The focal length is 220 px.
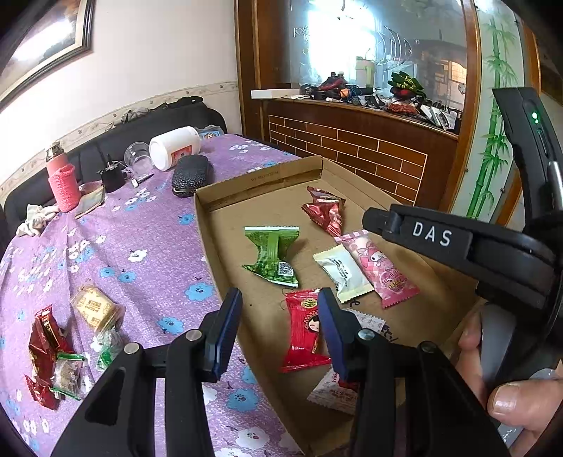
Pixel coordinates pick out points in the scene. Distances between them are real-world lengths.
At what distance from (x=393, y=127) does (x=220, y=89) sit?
146.4cm

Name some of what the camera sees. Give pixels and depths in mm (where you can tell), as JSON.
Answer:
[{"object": "white packet", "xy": [343, 272], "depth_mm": 177}, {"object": "green packet", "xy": [272, 253], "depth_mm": 183}, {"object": "shallow cardboard box", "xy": [267, 177], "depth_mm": 308}, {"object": "pink bottle", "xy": [63, 183]}, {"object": "white jar", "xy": [174, 148], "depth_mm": 416}, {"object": "glass", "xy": [137, 162]}]

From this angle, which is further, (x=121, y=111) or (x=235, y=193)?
(x=121, y=111)

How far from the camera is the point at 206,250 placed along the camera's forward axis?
0.625 ft

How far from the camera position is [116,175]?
15.73 inches

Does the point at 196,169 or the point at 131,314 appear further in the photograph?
the point at 196,169

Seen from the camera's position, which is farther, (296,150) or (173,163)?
(296,150)

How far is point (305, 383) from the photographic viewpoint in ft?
0.412

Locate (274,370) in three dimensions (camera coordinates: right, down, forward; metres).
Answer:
(-0.004, 0.097, 0.135)

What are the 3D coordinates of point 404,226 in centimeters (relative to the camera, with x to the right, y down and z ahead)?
(5.5, -0.5, 8.4)

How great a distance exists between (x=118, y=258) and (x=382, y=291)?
0.307m

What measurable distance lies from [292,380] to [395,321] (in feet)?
0.319

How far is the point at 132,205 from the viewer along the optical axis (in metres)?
0.331

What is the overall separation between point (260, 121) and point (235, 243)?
141.9 cm

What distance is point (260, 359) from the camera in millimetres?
142

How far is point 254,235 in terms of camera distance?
0.203 meters

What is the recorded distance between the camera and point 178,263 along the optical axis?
0.224 metres

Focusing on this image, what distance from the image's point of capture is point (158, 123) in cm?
114.8
